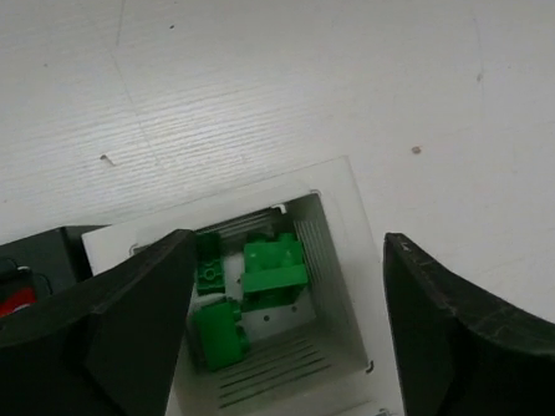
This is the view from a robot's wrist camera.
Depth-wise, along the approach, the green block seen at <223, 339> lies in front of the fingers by 0.8 inches.
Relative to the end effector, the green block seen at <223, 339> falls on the left.
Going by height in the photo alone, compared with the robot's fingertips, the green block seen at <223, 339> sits lower.
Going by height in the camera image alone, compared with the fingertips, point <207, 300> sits lower.
